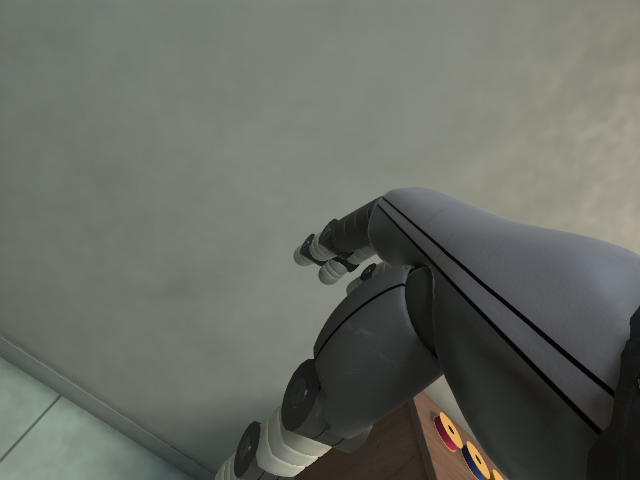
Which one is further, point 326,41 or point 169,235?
point 169,235

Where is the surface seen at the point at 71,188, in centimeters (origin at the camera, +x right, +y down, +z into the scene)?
(-58.7, -12.2, 77.1)

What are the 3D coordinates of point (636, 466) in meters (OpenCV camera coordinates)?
(0.033, 0.024, 0.034)

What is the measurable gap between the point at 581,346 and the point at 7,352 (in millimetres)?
1348

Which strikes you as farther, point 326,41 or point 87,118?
point 87,118

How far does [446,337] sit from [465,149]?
0.75m

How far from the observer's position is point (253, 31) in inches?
25.33

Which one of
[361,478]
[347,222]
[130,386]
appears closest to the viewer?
[347,222]

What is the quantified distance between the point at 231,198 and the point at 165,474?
989 millimetres

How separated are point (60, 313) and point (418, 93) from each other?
3.546 ft

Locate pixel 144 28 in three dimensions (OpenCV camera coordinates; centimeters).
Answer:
(-34.7, -41.8, 64.5)

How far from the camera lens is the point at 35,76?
0.68m

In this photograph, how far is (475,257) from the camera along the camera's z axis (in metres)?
0.07

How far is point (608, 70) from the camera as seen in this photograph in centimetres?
65.6

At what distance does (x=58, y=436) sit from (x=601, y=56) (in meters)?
1.64

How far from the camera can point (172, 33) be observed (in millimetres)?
648

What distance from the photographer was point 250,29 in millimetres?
642

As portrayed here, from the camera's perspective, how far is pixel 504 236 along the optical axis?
0.211ft

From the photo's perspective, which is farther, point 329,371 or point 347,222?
point 347,222

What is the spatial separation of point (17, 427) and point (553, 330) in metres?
1.30

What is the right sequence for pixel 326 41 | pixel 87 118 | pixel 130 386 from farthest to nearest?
pixel 130 386, pixel 87 118, pixel 326 41

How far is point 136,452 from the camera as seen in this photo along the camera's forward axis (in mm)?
1070

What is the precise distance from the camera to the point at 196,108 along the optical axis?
0.70m
